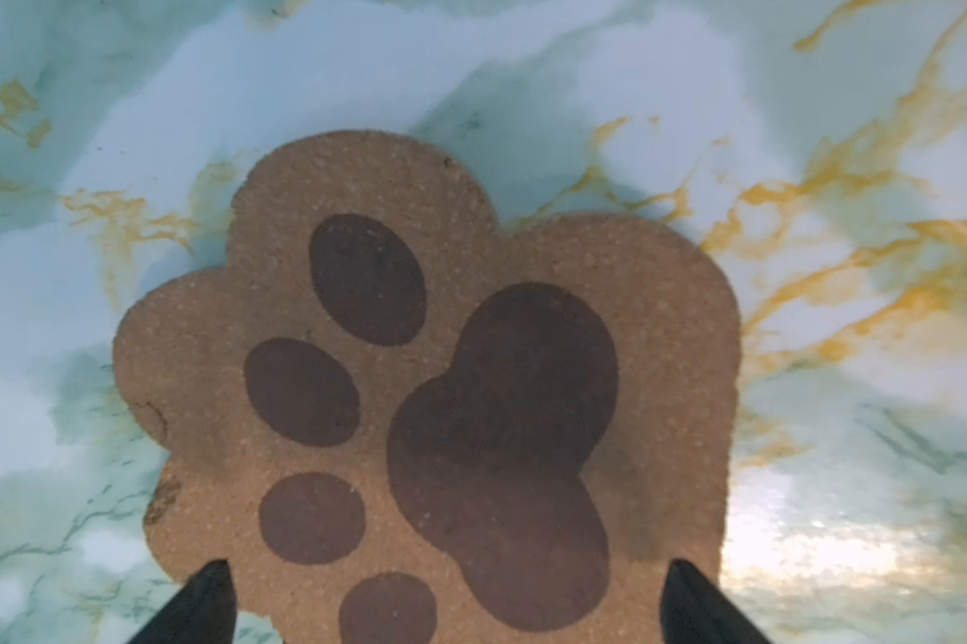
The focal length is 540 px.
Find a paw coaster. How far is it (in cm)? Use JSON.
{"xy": [432, 416], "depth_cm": 10.4}
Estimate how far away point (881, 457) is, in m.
0.099
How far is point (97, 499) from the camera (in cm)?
12.8
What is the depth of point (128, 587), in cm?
13.3
